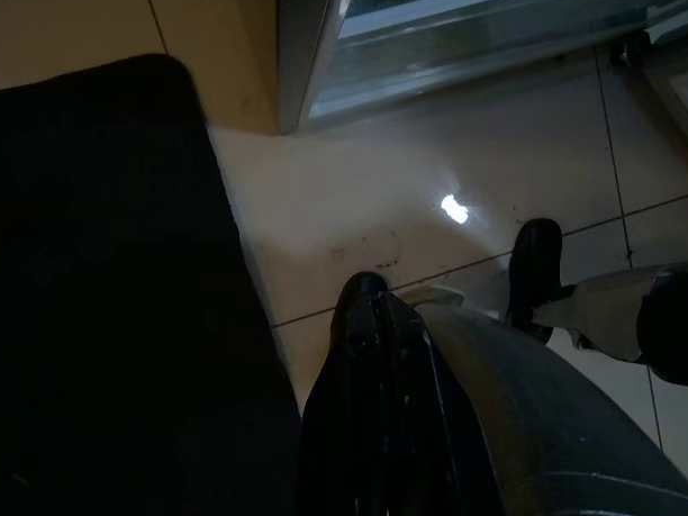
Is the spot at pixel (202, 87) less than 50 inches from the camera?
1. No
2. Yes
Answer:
2
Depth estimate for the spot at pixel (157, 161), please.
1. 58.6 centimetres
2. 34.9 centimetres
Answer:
1
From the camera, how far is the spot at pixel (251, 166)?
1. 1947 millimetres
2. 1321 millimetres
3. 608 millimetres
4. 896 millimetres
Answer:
3
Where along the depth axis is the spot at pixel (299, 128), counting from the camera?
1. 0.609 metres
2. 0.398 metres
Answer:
1
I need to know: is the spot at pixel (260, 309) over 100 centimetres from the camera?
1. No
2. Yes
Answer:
1
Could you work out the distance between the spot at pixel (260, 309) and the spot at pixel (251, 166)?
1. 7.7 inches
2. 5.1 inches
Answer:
1
